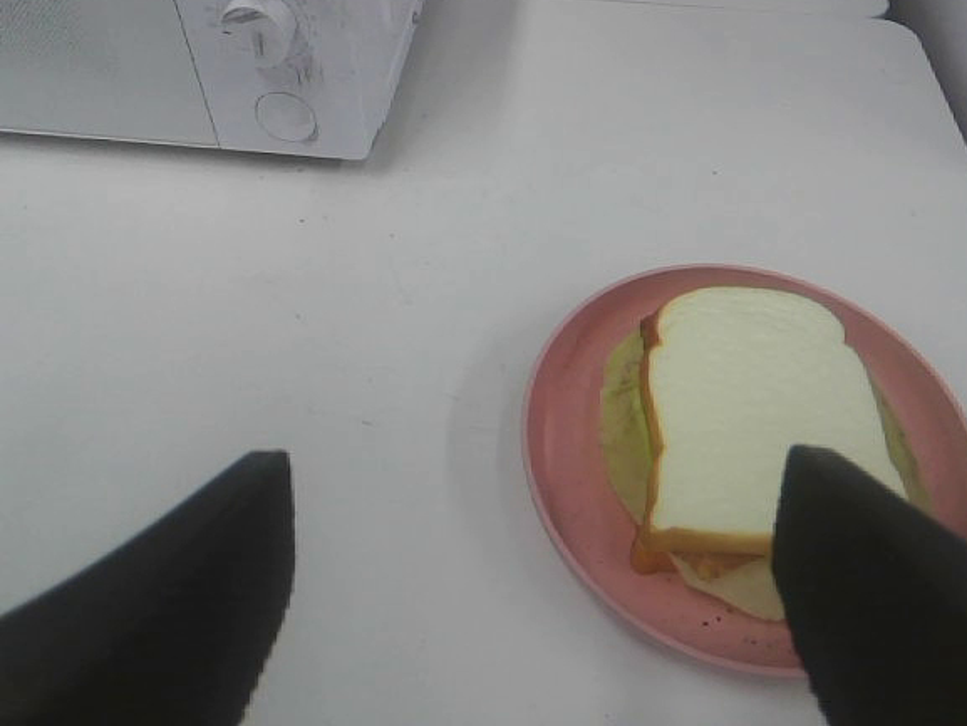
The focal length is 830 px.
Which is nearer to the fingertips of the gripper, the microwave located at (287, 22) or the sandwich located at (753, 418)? sandwich
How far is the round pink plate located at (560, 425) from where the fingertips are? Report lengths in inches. 11.3
